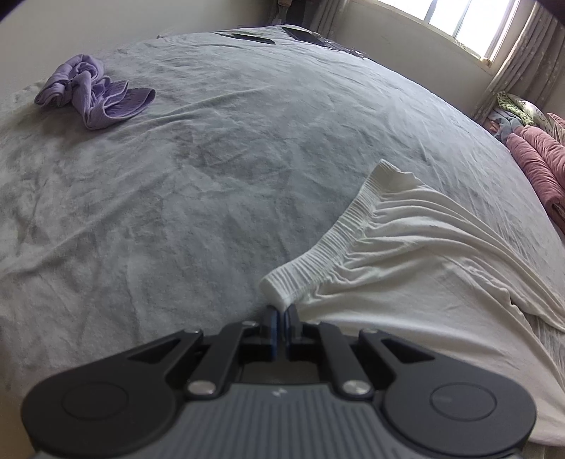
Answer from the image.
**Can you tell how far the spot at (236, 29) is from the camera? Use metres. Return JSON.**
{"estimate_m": 0.808}

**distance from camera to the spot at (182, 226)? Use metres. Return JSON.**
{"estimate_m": 0.194}

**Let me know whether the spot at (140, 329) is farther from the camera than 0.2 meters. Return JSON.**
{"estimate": false}

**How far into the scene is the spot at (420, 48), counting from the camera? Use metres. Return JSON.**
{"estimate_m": 1.565}

